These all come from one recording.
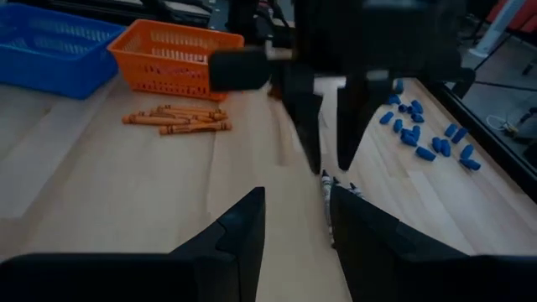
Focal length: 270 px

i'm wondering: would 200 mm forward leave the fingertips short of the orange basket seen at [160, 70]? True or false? True
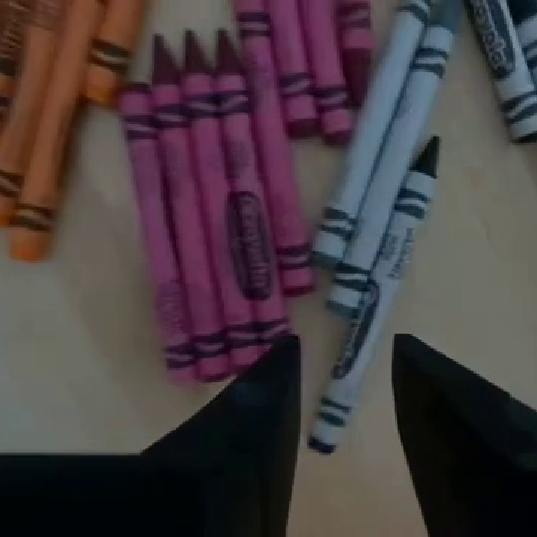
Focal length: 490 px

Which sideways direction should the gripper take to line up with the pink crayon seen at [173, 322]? Left
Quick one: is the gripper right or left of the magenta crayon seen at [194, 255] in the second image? Right
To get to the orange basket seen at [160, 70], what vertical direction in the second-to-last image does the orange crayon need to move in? Up
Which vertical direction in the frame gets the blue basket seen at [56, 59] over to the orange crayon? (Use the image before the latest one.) Down
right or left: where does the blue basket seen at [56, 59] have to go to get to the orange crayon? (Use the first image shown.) Right
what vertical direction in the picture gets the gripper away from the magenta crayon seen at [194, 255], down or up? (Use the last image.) Down
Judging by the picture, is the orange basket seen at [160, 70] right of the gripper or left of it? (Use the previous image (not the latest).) Left
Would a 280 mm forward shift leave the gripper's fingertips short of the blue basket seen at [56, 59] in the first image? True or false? False
